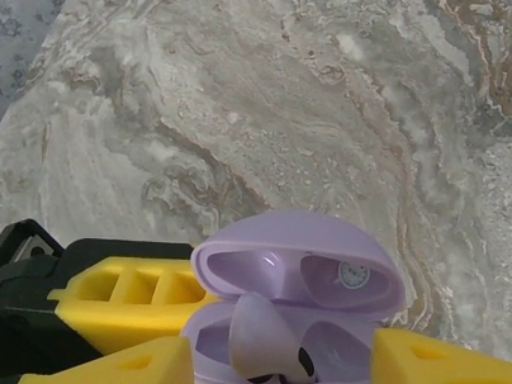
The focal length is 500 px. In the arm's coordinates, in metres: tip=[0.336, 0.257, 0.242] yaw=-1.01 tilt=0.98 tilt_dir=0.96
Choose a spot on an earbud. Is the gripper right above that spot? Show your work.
Earbud: at (266, 350)
Where the gripper would land: (299, 357)
Error right in the image ≈ -0.006 m
Error up in the image ≈ 0.001 m
Image right, in the arm's axes = (cos(yaw), sin(yaw)) = (cos(-1.01), sin(-1.01)) = (0.532, -0.847)
Image up, in the arm's axes = (-sin(yaw), cos(yaw)) = (0.847, 0.532)
Move = error right × image right + error up × image up = -0.006 × (0.532, -0.847) + 0.001 × (0.847, 0.532) = (-0.002, 0.006) m
Target = tip + move = (0.336, 0.257) + (-0.002, 0.006) = (0.334, 0.263) m
Length of the move = √((-0.002)² + 0.006²) = 0.006 m
Lined up (within 0.02 m)? 0.006 < 0.02, so yes
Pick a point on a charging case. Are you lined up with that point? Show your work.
Charging case: at (331, 281)
Where the gripper would land: (299, 357)
Error right in the image ≈ 0.006 m
Error up in the image ≈ 0.015 m
Image right, in the arm's axes = (cos(yaw), sin(yaw)) = (cos(-1.01), sin(-1.01)) = (0.532, -0.847)
Image up, in the arm's axes = (-sin(yaw), cos(yaw)) = (0.847, 0.532)
Move = error right × image right + error up × image up = 0.006 × (0.532, -0.847) + 0.015 × (0.847, 0.532) = (0.016, 0.003) m
Target = tip + move = (0.336, 0.257) + (0.016, 0.003) = (0.352, 0.260) m
Length of the move = √(0.016² + 0.003²) = 0.016 m
Lined up (within 0.02 m)? 0.016 < 0.02, so yes
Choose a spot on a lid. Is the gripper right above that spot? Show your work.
Lid: at (306, 259)
Where the gripper would land: (299, 357)
Error right in the image ≈ 0.003 m
Error up in the image ≈ 0.019 m
Image right, in the arm's axes = (cos(yaw), sin(yaw)) = (cos(-1.01), sin(-1.01)) = (0.532, -0.847)
Image up, in the arm's axes = (-sin(yaw), cos(yaw)) = (0.847, 0.532)
Move = error right × image right + error up × image up = 0.003 × (0.532, -0.847) + 0.019 × (0.847, 0.532) = (0.018, 0.008) m
Target = tip + move = (0.336, 0.257) + (0.018, 0.008) = (0.354, 0.265) m
Length of the move = √(0.018² + 0.008²) = 0.01970 m
Lined up (within 0.02 m)? 0.01970 < 0.02, so yes
